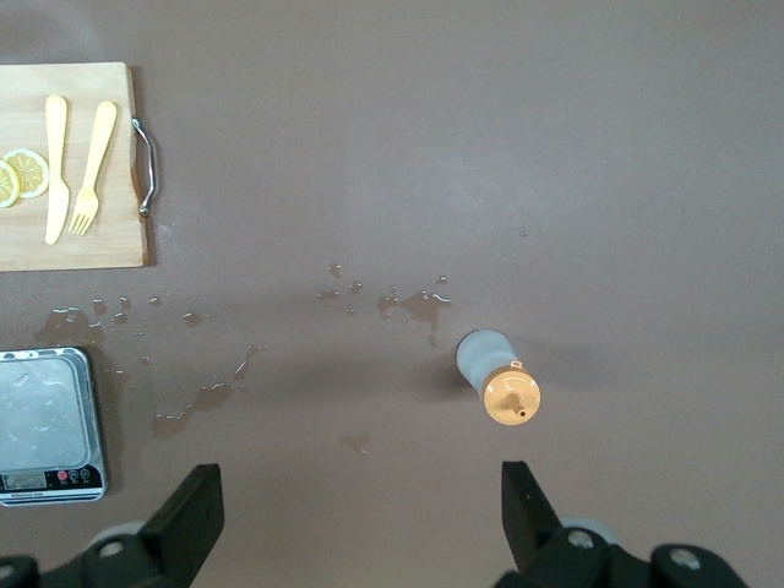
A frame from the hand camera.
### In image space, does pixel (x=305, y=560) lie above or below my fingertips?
below

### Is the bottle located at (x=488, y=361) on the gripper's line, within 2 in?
nope

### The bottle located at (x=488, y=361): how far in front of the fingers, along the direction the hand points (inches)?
12.7

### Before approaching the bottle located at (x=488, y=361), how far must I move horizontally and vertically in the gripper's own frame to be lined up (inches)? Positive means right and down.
[4.3, 1.8]

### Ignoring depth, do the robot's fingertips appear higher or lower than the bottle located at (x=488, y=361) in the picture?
lower

